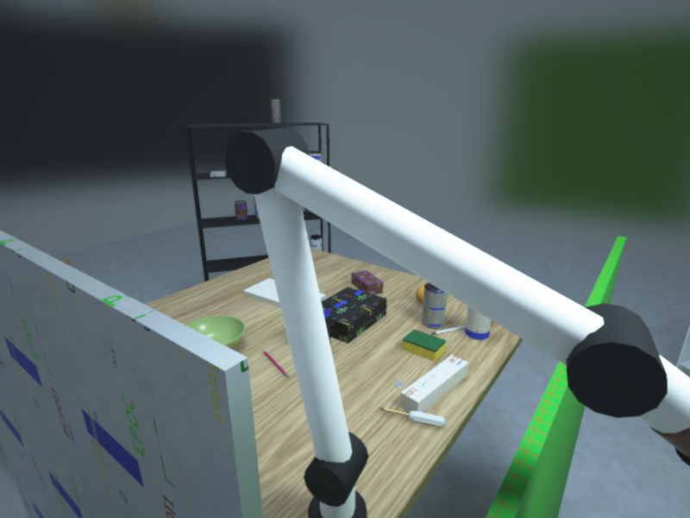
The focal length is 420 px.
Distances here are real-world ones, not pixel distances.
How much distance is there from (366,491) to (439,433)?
0.649ft

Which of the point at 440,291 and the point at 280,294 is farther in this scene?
the point at 440,291

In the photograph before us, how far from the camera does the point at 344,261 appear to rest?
171.7cm

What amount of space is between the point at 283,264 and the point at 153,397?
0.195 m

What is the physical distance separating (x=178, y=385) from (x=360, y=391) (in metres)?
0.659

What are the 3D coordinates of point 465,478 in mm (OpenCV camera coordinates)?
(527, 962, 1825)

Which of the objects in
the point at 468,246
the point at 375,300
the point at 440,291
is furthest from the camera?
the point at 375,300

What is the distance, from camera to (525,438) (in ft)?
1.495

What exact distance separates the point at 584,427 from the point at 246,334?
187.6 centimetres

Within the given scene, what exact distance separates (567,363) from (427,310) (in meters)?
0.847

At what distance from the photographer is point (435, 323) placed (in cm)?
118.9

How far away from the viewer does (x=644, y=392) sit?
1.051ft

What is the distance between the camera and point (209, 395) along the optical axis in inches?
12.07

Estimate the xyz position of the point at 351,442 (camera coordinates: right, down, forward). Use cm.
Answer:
(0.9, 26.6, 60.4)

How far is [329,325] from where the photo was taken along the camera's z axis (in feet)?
3.460

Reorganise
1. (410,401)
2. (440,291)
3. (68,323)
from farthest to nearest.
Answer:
(440,291) → (410,401) → (68,323)

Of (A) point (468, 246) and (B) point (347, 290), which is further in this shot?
(B) point (347, 290)

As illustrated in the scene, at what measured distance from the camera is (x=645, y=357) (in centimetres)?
31.2

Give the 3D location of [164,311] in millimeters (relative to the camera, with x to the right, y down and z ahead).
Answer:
(-566, 163, 1304)

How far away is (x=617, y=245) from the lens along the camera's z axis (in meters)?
1.073

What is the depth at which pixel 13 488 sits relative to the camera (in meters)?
1.782

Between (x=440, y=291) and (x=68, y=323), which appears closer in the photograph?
(x=68, y=323)

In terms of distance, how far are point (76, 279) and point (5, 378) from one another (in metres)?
0.560
